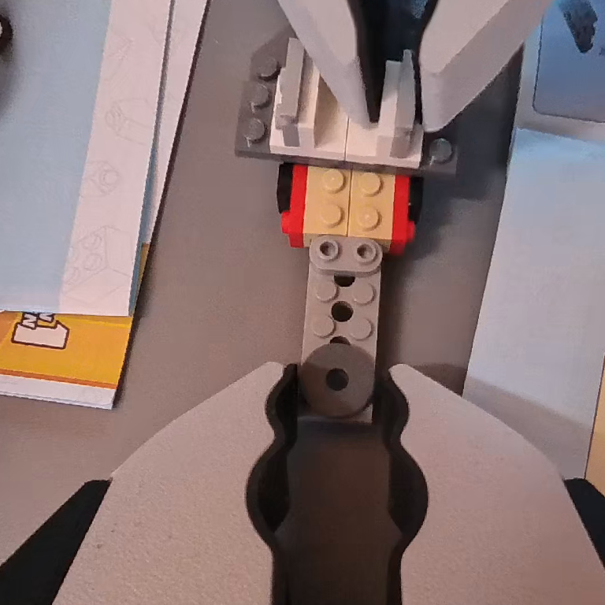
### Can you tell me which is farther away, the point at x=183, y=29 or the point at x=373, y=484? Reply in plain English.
The point at x=183, y=29 is further away.

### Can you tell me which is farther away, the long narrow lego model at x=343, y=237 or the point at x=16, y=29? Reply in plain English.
The point at x=16, y=29 is further away.

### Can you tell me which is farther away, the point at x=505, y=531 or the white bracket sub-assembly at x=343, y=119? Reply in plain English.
The white bracket sub-assembly at x=343, y=119 is further away.

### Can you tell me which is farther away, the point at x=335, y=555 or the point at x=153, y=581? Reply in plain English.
The point at x=335, y=555 is further away.

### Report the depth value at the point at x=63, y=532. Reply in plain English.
It's about 0.083 meters away.

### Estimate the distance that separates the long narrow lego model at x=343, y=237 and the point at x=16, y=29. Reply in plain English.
Around 0.108 meters, point to point.

